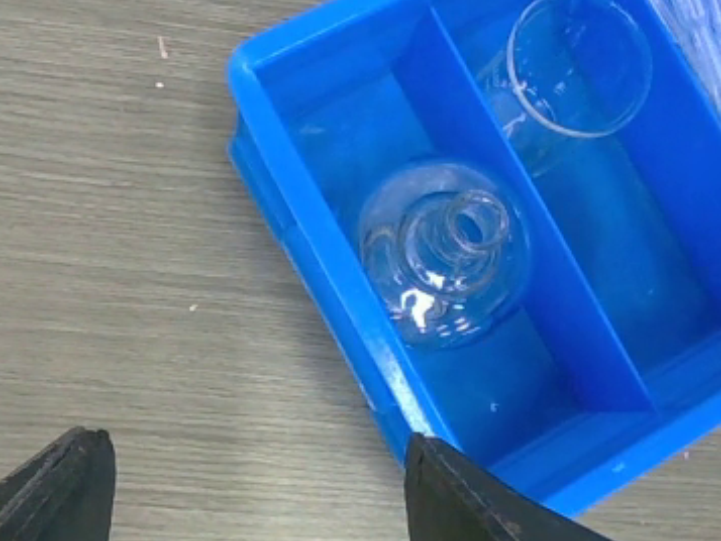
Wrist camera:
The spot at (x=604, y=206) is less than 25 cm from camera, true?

no

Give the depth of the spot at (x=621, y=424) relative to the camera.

approx. 31.3 cm

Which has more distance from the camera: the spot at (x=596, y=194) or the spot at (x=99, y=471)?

the spot at (x=596, y=194)

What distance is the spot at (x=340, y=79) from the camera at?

approx. 33.7 cm

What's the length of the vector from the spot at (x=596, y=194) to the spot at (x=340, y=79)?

approx. 13.7 cm

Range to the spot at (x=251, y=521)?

approx. 33.0 cm

